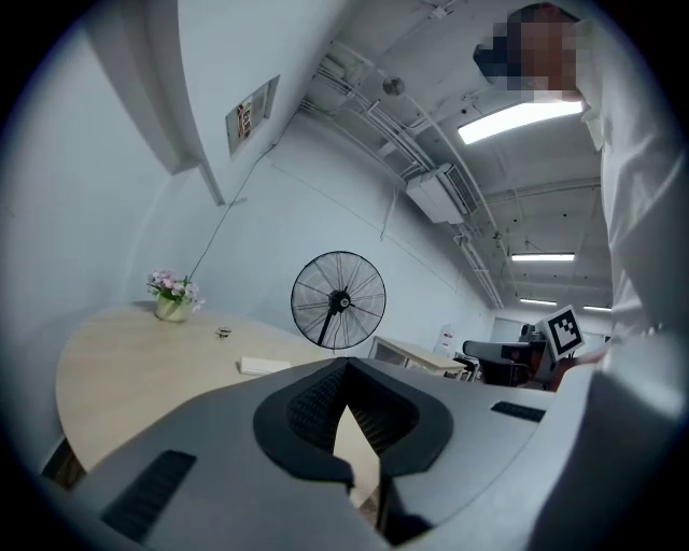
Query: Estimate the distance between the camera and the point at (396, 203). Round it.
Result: approx. 233 centimetres
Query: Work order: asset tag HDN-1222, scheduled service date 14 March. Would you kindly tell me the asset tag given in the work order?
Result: The asset tag in the work order is HDN-1222.
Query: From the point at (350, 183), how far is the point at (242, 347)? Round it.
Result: approx. 210 centimetres
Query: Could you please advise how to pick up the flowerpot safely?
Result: Grip the pot gently around its sides, keeping it upright and avoiding the delicate petals.
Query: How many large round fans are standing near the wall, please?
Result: Just one
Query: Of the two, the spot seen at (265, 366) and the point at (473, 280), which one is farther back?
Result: the point at (473, 280)
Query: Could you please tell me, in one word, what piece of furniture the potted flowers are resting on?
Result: Table
